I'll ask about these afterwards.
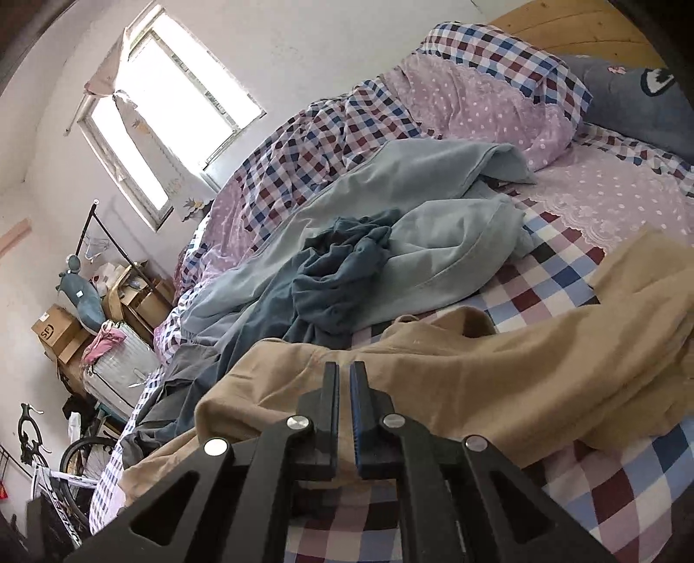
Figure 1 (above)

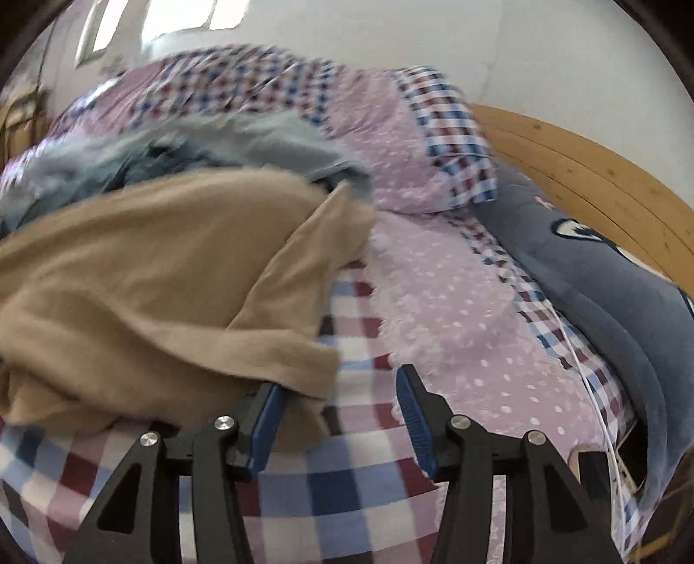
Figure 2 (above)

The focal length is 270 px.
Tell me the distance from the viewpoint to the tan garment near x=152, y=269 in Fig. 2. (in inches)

5.7

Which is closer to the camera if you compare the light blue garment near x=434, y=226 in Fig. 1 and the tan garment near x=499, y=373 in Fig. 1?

tan garment

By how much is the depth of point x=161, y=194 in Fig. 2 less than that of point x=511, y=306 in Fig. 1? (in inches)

1.4

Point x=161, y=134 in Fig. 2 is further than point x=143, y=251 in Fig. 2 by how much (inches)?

10.0

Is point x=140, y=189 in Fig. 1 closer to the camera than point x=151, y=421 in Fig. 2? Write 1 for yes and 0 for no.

0

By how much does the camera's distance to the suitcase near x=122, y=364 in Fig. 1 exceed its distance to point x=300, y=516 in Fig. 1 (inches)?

32.5

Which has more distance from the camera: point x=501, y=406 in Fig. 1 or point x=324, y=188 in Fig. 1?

point x=324, y=188 in Fig. 1

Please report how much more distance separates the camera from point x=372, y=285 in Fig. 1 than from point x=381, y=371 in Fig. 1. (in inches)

6.6

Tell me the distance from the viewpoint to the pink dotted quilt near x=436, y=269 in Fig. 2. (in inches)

13.3

